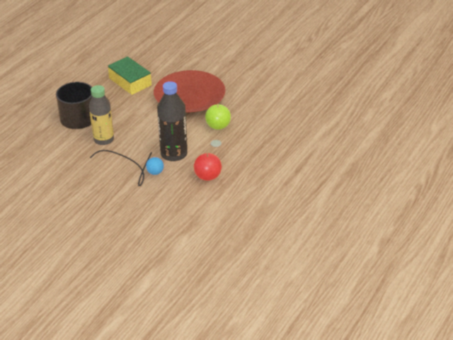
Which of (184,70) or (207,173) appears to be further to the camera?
(184,70)

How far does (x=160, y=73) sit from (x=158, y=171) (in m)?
0.412

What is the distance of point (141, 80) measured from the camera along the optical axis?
231.2 centimetres

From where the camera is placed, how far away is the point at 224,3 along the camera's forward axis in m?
2.651

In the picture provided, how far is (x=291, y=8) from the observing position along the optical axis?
8.615 feet

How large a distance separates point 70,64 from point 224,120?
0.502 m

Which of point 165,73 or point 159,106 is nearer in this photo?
point 159,106

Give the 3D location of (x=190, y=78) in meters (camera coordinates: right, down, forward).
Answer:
(-0.092, -0.230, 2.345)

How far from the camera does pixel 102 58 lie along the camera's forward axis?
8.014ft

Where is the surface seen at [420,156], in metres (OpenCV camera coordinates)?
(0.443, -0.032, 2.121)

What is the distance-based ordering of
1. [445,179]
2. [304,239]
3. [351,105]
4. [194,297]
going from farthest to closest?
[351,105], [445,179], [304,239], [194,297]

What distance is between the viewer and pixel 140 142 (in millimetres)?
2173

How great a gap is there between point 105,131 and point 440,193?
0.770 metres

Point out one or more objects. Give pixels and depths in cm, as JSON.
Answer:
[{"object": "mug", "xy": [74, 105], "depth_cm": 216.6}, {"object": "sponge", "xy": [129, 75], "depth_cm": 230.9}]

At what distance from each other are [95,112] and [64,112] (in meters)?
0.119

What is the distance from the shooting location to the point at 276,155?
2.129 metres

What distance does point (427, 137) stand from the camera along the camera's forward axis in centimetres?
217.4

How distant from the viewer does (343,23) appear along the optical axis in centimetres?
256.2
